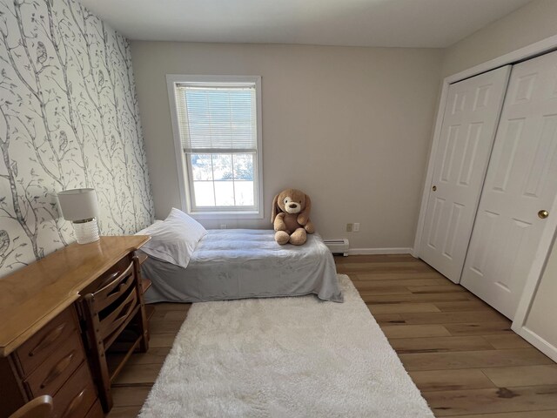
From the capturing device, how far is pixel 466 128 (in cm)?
220

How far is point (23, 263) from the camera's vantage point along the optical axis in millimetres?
1268

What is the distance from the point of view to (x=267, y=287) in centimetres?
211

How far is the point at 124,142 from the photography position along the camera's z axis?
222 cm

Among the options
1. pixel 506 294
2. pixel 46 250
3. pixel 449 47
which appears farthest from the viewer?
pixel 449 47

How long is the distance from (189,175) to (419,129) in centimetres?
279

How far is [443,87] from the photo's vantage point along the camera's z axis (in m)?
2.43

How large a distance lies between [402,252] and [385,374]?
194 cm

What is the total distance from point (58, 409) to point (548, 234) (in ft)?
9.59

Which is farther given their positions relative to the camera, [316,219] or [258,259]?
[316,219]

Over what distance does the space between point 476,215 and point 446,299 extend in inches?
33.3

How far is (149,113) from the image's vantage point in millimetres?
2457

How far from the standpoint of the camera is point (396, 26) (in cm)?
198

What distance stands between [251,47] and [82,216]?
2172 mm

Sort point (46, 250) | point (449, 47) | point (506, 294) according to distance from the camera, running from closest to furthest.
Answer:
point (46, 250)
point (506, 294)
point (449, 47)

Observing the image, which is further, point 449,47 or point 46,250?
point 449,47

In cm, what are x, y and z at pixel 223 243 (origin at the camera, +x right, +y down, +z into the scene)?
(-57, 35, 229)

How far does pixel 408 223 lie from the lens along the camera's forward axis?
292 centimetres

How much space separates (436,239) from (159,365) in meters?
2.94

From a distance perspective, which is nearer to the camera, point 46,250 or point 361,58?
point 46,250

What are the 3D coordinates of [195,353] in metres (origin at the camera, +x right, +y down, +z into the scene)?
(-0.58, 1.00, 1.55)

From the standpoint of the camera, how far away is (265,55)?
2348mm

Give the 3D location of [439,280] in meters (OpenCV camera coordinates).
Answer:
(1.74, 0.78, 2.42)
